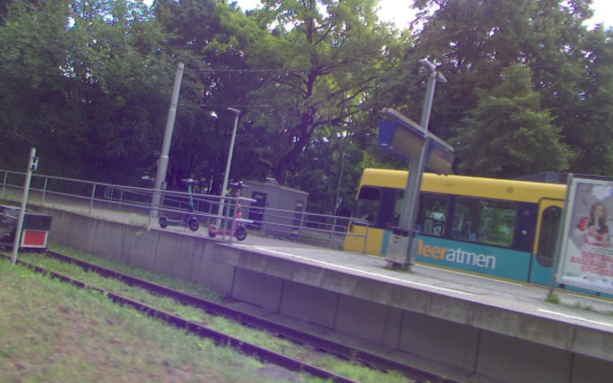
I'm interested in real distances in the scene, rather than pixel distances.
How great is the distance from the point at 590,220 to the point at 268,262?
227 inches

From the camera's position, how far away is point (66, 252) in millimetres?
12773

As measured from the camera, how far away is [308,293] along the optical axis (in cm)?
991

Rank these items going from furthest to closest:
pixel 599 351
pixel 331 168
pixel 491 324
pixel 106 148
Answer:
pixel 331 168 > pixel 106 148 > pixel 491 324 > pixel 599 351

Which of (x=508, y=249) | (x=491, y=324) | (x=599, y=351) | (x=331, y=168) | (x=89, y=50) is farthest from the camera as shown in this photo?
(x=331, y=168)

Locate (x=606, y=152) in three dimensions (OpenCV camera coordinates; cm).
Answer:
(1136, -145, 2181)

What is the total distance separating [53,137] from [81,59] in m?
3.98

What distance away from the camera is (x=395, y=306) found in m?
8.29

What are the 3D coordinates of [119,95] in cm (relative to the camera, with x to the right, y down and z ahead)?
(-864, -428, 2363)

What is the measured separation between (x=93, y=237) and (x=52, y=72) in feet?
38.5

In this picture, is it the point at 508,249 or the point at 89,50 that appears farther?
the point at 89,50

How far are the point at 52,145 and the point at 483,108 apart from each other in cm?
1906

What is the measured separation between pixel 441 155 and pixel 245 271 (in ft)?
17.3

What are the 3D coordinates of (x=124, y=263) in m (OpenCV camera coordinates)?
(-4.32, 1.65, 12.13)

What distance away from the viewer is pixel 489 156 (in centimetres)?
2050

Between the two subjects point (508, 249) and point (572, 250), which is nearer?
point (572, 250)

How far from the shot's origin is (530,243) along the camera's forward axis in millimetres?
13759

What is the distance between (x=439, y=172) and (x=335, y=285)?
17.4 ft

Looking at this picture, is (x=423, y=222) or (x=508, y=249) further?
(x=423, y=222)

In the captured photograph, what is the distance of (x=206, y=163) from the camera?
105 feet

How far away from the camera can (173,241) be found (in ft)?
38.9

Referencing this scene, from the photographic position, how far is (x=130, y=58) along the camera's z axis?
72.5 feet

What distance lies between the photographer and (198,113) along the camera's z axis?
30.1 metres
